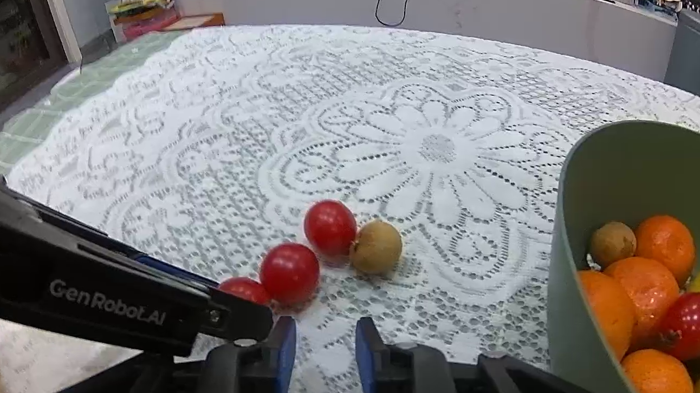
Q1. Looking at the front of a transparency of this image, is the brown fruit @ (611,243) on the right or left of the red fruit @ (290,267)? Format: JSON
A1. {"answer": "right"}

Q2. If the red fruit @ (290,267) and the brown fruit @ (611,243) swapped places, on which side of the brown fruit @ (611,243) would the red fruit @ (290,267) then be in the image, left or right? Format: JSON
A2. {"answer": "right"}

